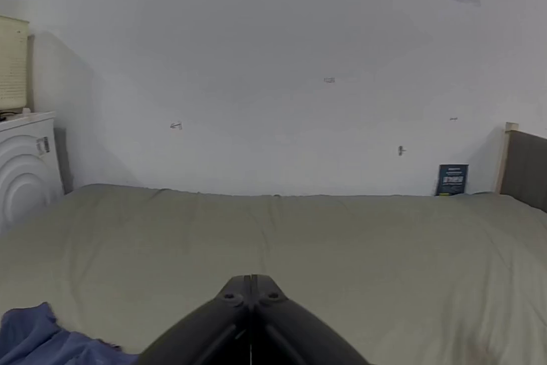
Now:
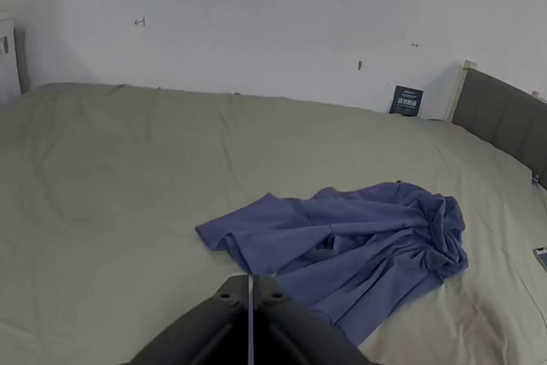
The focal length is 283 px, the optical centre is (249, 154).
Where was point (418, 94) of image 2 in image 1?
[463, 169]
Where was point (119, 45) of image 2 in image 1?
[158, 148]
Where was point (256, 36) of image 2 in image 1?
[293, 134]
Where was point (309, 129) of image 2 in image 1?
[352, 234]
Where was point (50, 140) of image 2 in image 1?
[89, 255]
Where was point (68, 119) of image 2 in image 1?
[107, 231]
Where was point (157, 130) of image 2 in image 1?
[195, 247]
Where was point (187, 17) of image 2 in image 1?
[222, 120]
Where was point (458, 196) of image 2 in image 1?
[509, 289]
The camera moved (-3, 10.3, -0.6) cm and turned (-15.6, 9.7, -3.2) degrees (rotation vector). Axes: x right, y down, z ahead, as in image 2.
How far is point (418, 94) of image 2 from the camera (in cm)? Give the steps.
Same point in image 1: (463, 169)
Lens distortion: too large to triangulate
Depth by eye ≈ 126.7 cm
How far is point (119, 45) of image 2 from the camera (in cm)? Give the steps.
Same point in image 1: (158, 148)
Lens distortion: too large to triangulate
Depth by eye ≈ 109.5 cm
